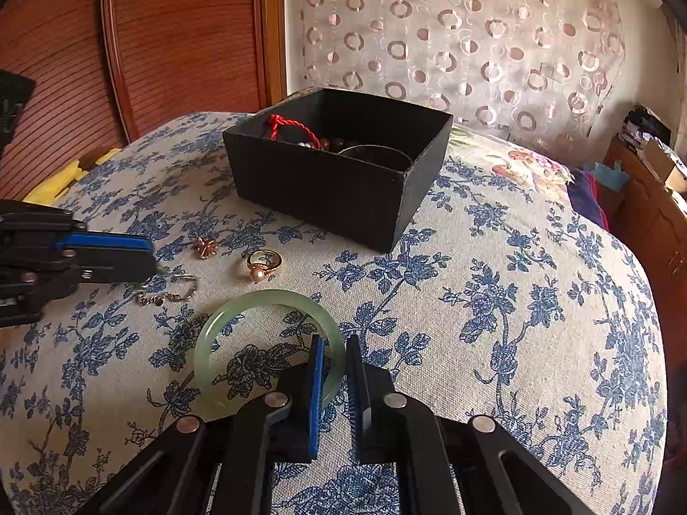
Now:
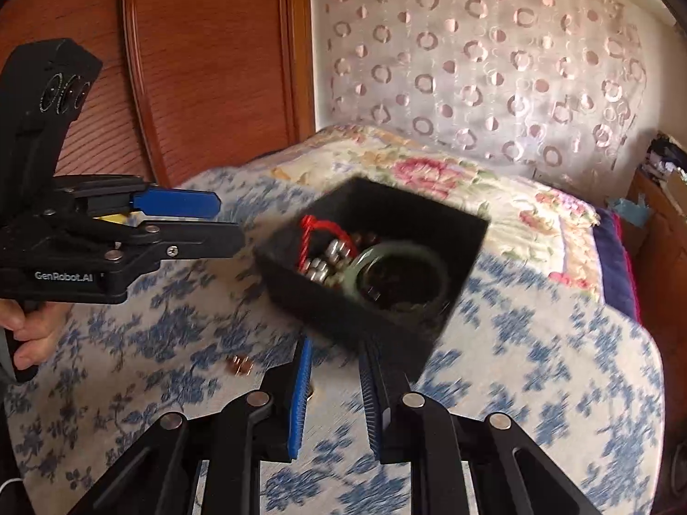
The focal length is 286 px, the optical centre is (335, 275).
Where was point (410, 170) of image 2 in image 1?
hidden
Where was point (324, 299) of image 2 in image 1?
[291, 156]
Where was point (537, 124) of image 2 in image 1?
[512, 90]
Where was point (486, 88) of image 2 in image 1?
[459, 55]
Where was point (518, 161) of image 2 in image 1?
[491, 126]
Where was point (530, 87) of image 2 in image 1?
[504, 54]
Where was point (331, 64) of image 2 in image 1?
[303, 33]
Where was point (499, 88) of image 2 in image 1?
[473, 55]
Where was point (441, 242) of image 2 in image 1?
[408, 141]
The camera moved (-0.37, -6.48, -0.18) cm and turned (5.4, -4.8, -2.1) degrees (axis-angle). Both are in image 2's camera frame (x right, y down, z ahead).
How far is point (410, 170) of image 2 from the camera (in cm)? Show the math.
In image 1: hidden, so can't triangulate
Estimated depth ≈ 104.3 cm
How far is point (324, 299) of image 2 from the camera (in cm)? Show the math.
In image 1: (291, 156)
Lens distortion: too large to triangulate
Estimated depth ≈ 16.3 cm
